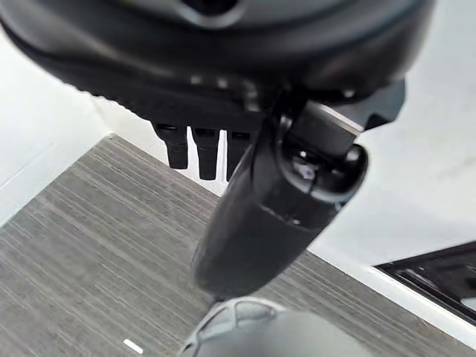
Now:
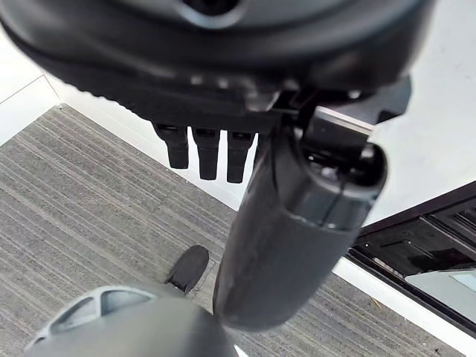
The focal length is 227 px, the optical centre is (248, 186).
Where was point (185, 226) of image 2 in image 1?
hidden
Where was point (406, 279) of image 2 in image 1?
[461, 300]
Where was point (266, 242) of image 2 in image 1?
on the gripper
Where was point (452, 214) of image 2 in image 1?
out of view
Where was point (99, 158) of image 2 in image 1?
[147, 184]
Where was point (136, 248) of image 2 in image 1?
[185, 271]
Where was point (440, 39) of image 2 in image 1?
out of view
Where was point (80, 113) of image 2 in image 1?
[128, 142]
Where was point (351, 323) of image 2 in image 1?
[400, 345]
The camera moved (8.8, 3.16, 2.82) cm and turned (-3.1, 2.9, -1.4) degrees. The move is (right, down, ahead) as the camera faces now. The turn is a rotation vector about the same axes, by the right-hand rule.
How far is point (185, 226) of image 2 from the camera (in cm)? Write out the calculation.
In image 1: hidden, so can't triangulate
Estimated depth ~ 66.3 cm
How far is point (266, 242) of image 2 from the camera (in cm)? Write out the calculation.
In image 1: it moves with the camera, so can't triangulate
Estimated depth ~ 7.2 cm
